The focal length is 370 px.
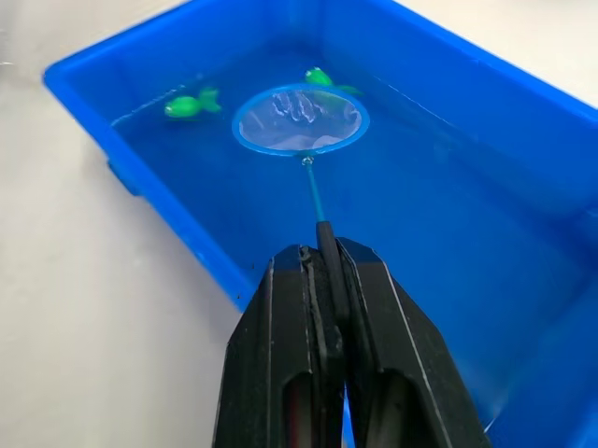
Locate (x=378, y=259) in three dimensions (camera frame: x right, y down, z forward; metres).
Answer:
(0.016, 0.008, 0.076)

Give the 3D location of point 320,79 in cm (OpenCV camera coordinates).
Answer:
(1.5, -10.2, 26.4)

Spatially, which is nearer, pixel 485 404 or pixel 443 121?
pixel 485 404

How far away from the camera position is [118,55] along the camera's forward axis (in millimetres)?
223

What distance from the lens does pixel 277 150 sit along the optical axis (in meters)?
0.20

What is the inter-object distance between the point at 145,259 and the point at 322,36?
0.665 feet

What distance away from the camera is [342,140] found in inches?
7.67

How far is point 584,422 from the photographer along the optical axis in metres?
0.12

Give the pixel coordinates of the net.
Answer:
[299,120]

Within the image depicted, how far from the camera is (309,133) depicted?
20.1 centimetres

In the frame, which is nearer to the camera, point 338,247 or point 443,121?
point 338,247

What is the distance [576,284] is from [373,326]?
195mm

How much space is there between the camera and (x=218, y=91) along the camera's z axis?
0.26m

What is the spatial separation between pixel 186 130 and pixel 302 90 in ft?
0.30

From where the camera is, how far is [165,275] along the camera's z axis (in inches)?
8.80

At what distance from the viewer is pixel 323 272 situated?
0.08 m

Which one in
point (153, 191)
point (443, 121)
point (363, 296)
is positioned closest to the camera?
point (363, 296)

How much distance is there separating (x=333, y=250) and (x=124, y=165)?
13.6 centimetres
